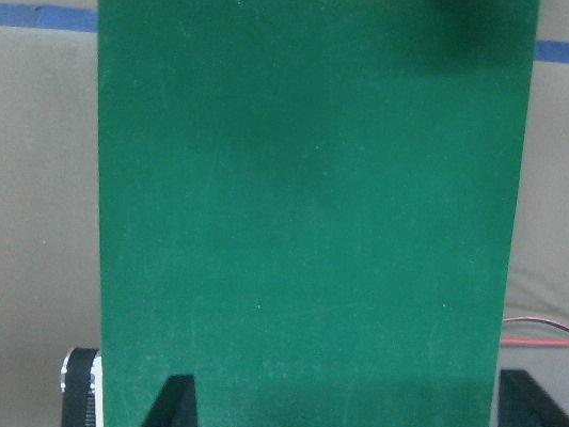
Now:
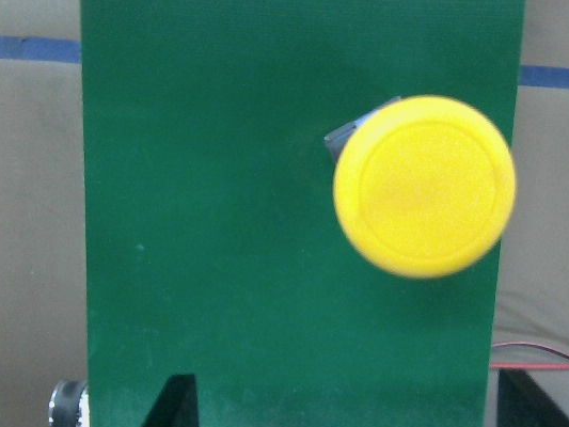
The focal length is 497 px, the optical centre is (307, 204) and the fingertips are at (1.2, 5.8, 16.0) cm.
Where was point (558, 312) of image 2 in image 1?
[568, 289]
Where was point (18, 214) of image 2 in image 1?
[30, 182]
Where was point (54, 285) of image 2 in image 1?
[67, 255]
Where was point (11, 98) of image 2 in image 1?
[24, 66]
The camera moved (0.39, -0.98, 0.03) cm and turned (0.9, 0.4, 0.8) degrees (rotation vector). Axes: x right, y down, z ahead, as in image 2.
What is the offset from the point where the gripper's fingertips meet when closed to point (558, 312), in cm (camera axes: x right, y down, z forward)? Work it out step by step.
Same point in image 1: (568, 289)
Lens distortion: small
Corrected for the turn = (568, 289) rotated by (-0.9, -0.4, -0.8) degrees = (566, 293)
Shift in y = 293 − 312 = -19 px
Pixels from centre = 293 − 204 = 89 px
Depth = (focal length × move down − pixels from centre × move ahead) ÷ shift = (497 × (-0.98) − 89 × 0.03) ÷ (-19) = (-487.06 − 2.67) ÷ (-19) = -489.73 ÷ (-19) = 25.8 cm
Right of the camera = (x − centre x) × depth ÷ focal length = (558 − 307) × 25.8 ÷ 497 = 13.0 cm
Down from the camera = (y − centre y) × depth ÷ focal length = (312 − 204) × 25.8 ÷ 497 = 5.6 cm
Offset = (right, down, depth) − fingertips = (13.0, 5.6, 25.8) − (1.2, 5.8, 16.0) = (11.8, -0.2, 9.8) cm
Between the fingers? no
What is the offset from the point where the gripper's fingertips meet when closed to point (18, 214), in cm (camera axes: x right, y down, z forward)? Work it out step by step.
Same point in image 1: (30, 182)
Lens distortion: small
Corrected for the turn = (30, 182) rotated by (-0.9, -0.4, -0.8) degrees = (25, 194)
Shift in y = 194 − 214 = -20 px
Pixels from centre = 194 − 204 = -10 px
Depth = (focal length × move down − pixels from centre × move ahead) ÷ shift = (497 × (-0.98) − (-10) × 0.03) ÷ (-20) = (-487.06 − (-0.3)) ÷ (-20) = -486.76 ÷ (-20) = 24.3 cm
Right of the camera = (x − centre x) × depth ÷ focal length = (18 − 307) × 24.3 ÷ 497 = -14.1 cm
Down from the camera = (y − centre y) × depth ÷ focal length = (214 − 204) × 24.3 ÷ 497 = 0.5 cm
Offset = (right, down, depth) − fingertips = (-14.1, 0.5, 24.3) − (1.2, 5.8, 16.0) = (-15.3, -5.3, 8.3) cm
Between the fingers? no
